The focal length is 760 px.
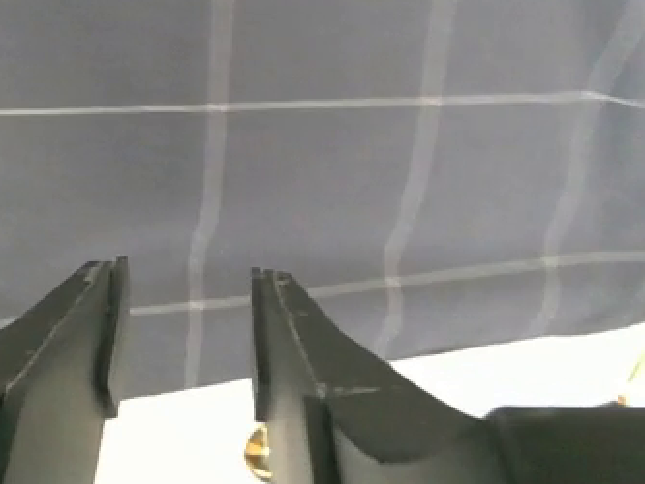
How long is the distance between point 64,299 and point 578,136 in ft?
1.032

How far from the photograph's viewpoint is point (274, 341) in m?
0.118

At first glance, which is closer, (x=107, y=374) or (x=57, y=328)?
(x=57, y=328)

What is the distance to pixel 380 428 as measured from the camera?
7.5cm

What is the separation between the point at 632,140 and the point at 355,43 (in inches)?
6.84

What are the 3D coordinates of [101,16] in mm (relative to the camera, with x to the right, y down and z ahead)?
(-76, -77, 250)

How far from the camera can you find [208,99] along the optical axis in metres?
0.281

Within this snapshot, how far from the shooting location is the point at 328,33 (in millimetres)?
292

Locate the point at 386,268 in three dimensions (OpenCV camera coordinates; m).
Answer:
(0.028, 0.012, 0.360)

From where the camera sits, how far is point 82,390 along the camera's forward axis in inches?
4.62

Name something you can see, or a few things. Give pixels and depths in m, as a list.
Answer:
- cloth (235, 18): 0.272 m

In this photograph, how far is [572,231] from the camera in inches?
16.19

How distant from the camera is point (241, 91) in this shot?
0.937ft

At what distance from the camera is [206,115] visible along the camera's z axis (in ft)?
0.931

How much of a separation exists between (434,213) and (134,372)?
153mm

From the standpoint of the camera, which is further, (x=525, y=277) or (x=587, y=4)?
(x=525, y=277)

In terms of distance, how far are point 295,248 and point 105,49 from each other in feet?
0.395

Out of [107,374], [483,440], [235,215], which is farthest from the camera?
[235,215]
